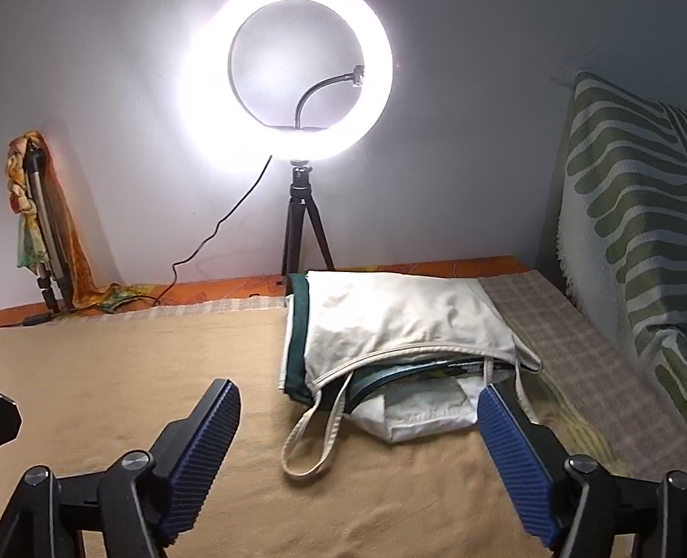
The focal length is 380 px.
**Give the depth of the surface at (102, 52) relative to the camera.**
0.414 m.

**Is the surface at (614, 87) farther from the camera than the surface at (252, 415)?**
Yep.

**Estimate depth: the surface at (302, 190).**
0.538 m.

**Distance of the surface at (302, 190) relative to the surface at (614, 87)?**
0.625 m.

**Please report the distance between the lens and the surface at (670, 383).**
0.403 m.

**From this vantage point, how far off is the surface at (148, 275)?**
0.626 m.

